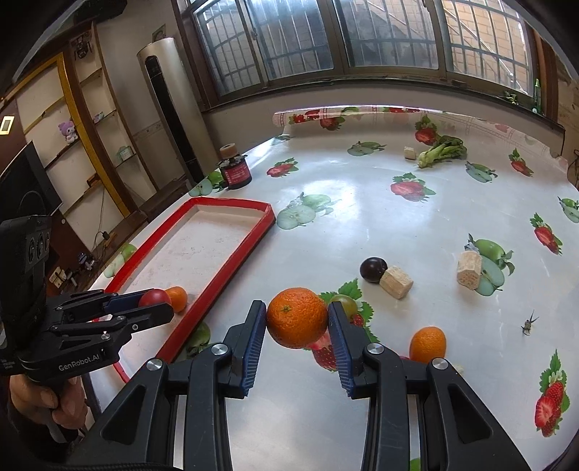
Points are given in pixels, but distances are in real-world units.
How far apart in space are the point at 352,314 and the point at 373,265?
53mm

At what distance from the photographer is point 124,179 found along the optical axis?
1.524 meters

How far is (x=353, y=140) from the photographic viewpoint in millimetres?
500

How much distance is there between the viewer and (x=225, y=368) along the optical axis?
73mm

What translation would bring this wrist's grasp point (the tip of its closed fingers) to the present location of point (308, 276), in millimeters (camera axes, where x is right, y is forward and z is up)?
(14, 114, 7)

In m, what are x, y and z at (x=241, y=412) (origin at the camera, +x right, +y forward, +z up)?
(-0.046, 0.152, -0.142)

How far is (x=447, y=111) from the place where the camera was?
31.62 inches

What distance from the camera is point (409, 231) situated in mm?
253

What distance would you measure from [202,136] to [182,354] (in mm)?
2027

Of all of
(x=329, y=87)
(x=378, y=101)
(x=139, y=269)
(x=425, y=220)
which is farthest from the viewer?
(x=329, y=87)

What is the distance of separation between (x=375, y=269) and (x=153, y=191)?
222.1cm

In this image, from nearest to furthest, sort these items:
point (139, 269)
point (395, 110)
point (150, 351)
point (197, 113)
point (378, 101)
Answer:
point (150, 351)
point (139, 269)
point (395, 110)
point (378, 101)
point (197, 113)

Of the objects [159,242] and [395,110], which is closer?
[159,242]

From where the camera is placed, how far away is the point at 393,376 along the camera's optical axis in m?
0.062

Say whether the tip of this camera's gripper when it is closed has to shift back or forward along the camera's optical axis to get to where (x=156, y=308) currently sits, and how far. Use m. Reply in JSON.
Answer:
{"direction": "forward", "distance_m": 0.023}

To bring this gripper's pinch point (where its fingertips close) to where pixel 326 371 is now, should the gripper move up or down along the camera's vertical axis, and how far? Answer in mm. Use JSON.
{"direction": "down", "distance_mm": 66}

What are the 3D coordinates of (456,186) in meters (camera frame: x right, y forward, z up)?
(0.274, 0.295, 0.107)

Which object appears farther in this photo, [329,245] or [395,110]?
[395,110]

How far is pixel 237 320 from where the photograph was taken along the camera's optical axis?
0.729 ft

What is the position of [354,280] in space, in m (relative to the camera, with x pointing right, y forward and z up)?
(0.061, 0.226, -0.033)

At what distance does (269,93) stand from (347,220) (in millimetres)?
1530

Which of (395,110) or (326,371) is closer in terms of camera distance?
(326,371)

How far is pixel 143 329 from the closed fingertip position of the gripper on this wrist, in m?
0.123

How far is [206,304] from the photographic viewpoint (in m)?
0.226

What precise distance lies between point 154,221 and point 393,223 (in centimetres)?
43.9

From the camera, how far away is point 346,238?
0.888 ft

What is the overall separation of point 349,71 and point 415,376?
5.040 feet
